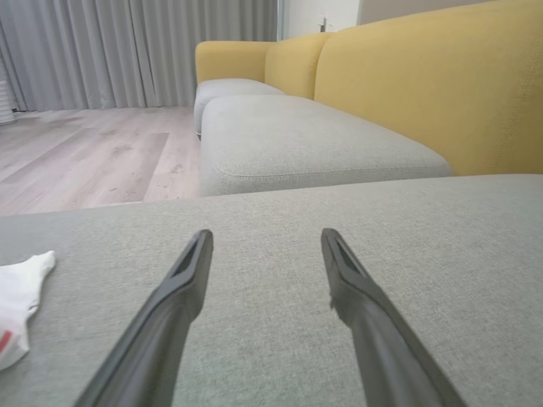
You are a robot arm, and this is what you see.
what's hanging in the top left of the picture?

grey curtains

Nearer to camera: the yellow backrest at [469, 90], or the spot at pixel [105, 24]?

the yellow backrest at [469, 90]

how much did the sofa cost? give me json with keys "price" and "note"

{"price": null, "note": "can't tell what the sofa cost from a photo"}

Depth estimate for the spot at pixel [248, 245], please.

23.6cm

When you look at this picture and think about how far things are from the camera, which would you say is nearer, the spot at pixel [116, 196] or the spot at pixel [77, 107]?

the spot at pixel [116, 196]

What is the Euclidean distance between the yellow backrest at [469, 90] and the spot at pixel [248, 245]?

68.6cm

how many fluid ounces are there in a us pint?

there are 16 us fluid ounces in a us pint.

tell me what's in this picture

a gripper's two dark fingers reach over a grey seat, with a sofa with grey seats and a yellow back running off towards some grey curtains over a pale wood floor.

